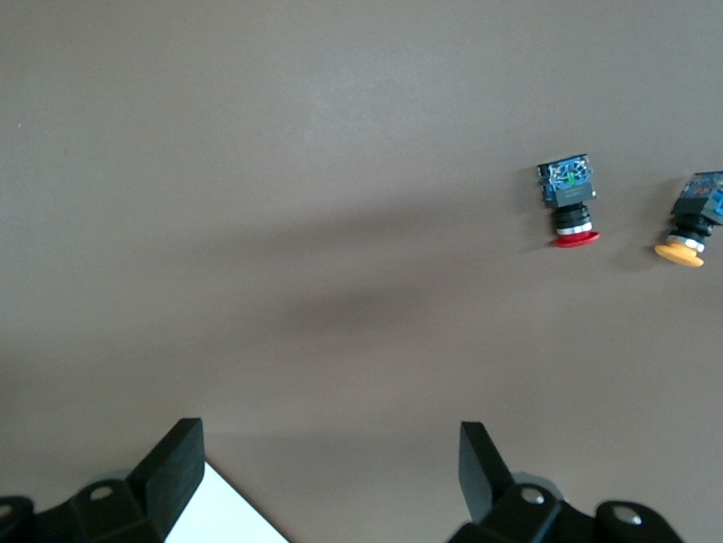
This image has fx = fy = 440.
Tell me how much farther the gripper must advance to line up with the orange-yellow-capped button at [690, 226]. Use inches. That'd be 9.0 in.
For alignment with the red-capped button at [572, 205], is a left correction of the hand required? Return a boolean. False
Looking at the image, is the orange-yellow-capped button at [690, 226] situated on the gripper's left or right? Right!
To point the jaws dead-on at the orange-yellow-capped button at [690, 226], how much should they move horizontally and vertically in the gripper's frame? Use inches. Move the gripper 12.0 in to the right and 2.9 in up.
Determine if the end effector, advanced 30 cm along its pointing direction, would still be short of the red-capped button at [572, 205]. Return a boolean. False
